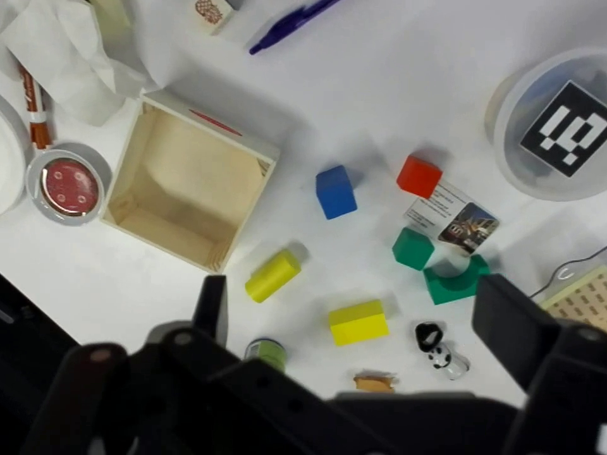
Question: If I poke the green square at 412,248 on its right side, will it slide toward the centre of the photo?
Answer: yes

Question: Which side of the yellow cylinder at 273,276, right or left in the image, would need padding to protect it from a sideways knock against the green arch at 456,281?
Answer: right

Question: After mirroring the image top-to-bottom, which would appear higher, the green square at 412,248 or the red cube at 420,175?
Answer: the green square

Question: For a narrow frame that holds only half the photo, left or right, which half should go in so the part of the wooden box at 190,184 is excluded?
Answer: right

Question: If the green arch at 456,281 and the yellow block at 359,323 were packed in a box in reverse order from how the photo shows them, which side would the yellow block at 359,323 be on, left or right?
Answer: right

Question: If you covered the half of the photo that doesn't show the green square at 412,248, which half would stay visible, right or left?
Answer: right

